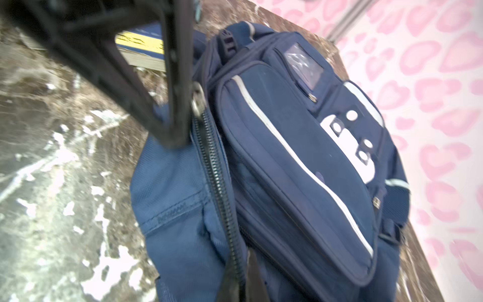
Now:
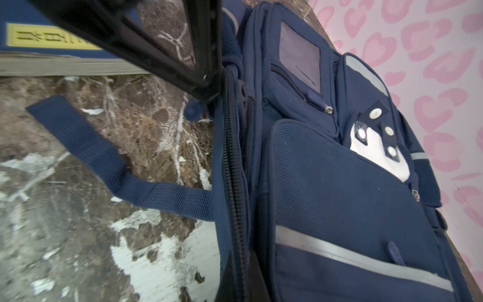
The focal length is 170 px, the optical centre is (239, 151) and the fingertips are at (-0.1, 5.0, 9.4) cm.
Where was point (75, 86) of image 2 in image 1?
[142, 74]
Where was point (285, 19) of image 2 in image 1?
[300, 43]
